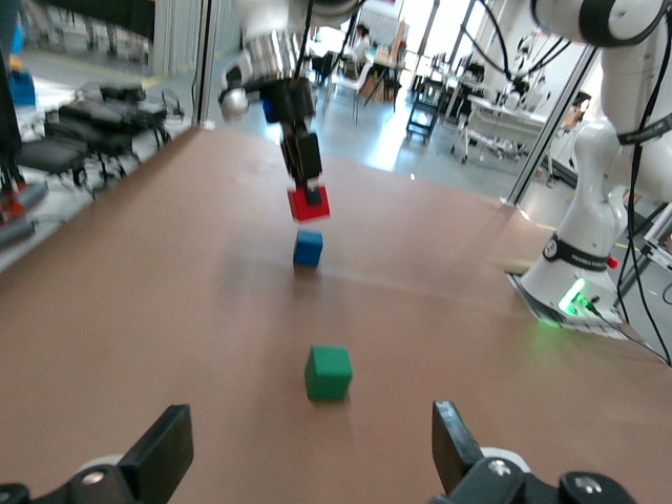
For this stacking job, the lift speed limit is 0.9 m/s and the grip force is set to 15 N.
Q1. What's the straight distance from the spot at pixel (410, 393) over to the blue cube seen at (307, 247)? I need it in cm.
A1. About 34.5 centimetres.

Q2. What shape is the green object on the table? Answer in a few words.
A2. A cube

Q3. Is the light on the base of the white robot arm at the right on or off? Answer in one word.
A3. On

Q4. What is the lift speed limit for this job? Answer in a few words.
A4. 0.9 m/s

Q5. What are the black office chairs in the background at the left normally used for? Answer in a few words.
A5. Sitting on

